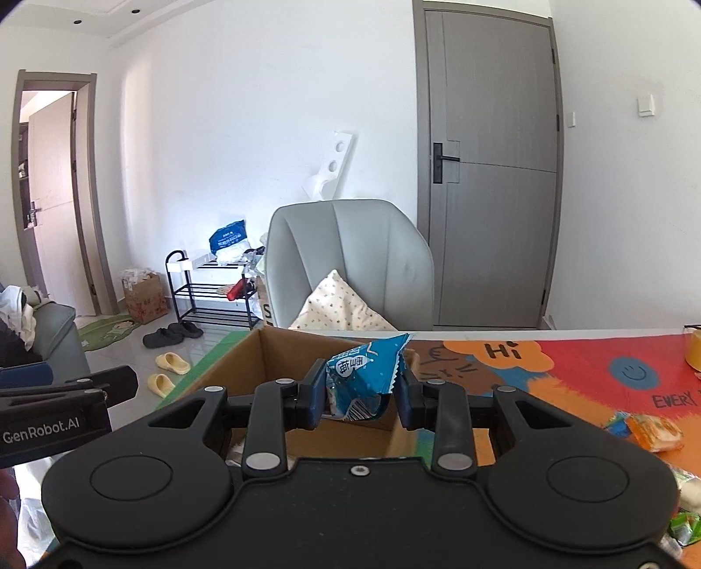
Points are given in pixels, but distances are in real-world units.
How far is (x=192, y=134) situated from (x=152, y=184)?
52.6 centimetres

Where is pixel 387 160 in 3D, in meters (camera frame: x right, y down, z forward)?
(0.157, -0.728, 1.755)

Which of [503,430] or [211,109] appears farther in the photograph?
[211,109]

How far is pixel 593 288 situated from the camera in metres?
1.321

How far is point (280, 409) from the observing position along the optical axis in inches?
3.15

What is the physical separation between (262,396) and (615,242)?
1.570 meters

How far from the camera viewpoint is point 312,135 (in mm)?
1758

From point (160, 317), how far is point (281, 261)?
78.07 inches

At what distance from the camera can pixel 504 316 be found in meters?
1.996

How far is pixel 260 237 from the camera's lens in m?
2.026

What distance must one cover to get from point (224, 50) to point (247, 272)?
151.1 cm

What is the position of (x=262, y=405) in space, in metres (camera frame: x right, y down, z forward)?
(-0.026, 0.031, 0.081)

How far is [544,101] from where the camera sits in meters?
1.480

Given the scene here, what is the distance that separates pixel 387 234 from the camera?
937 mm

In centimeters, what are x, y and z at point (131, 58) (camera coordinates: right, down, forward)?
(-183.6, -185.4, 163.4)

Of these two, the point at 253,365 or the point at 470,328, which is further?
the point at 470,328

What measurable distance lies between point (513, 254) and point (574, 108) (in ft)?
3.207

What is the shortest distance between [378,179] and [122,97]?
221.8cm

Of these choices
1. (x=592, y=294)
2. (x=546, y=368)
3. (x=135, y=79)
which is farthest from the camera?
(x=135, y=79)

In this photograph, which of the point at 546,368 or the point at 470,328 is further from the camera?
the point at 470,328

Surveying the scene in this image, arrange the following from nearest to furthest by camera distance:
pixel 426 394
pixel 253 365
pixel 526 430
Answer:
pixel 526 430 → pixel 426 394 → pixel 253 365

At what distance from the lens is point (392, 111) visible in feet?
5.422

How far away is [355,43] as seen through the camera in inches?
60.01
